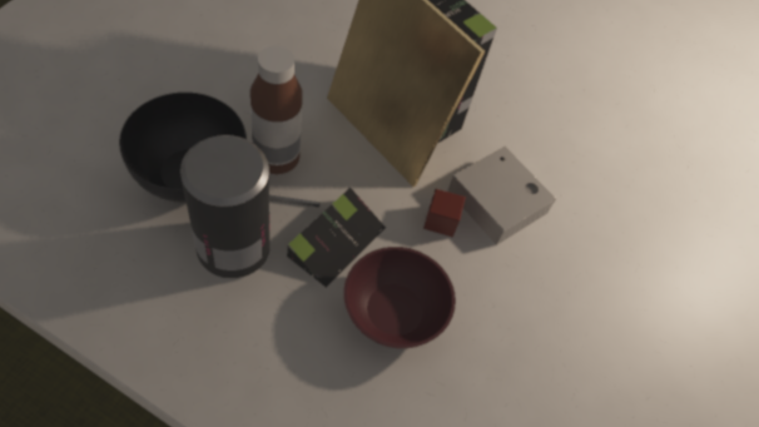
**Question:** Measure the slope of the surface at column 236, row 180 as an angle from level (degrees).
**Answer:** About 0 degrees

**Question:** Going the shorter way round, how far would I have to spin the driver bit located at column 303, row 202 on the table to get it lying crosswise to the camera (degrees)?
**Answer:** About 5 degrees

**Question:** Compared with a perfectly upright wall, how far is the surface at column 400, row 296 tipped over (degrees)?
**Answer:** About 90 degrees

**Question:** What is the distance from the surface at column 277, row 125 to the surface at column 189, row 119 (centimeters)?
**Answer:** About 10.8 centimetres

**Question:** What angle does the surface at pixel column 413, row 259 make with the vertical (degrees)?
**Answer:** About 23 degrees

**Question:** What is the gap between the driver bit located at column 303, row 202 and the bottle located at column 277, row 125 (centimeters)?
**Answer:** About 2.6 centimetres

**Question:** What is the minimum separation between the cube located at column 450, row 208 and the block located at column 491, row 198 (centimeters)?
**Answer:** About 0.8 centimetres

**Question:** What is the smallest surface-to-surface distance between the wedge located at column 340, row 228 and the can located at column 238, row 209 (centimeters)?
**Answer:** About 1.6 centimetres

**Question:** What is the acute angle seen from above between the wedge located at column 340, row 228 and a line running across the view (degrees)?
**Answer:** About 51 degrees

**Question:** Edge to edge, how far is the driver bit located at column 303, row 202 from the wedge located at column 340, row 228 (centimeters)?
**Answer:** About 1.3 centimetres

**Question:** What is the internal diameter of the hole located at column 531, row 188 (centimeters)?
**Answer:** About 1.4 centimetres

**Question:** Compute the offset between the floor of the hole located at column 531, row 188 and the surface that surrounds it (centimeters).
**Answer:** About 0.5 centimetres

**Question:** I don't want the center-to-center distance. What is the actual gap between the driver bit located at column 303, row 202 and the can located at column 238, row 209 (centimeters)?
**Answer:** About 2.4 centimetres

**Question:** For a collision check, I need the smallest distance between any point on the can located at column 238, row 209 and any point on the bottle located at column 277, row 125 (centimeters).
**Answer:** About 5.7 centimetres

